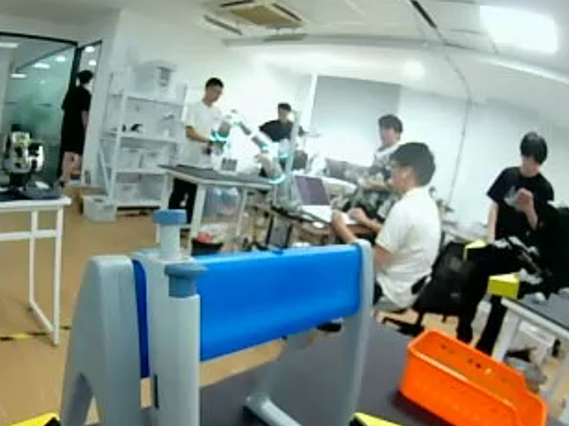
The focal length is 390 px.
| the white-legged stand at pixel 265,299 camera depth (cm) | 29 |
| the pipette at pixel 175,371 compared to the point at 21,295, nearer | pipette at pixel 175,371 |
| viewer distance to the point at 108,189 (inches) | 164 |
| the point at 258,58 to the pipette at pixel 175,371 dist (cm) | 618 |
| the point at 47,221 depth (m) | 3.53 |
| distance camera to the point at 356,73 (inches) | 223 |
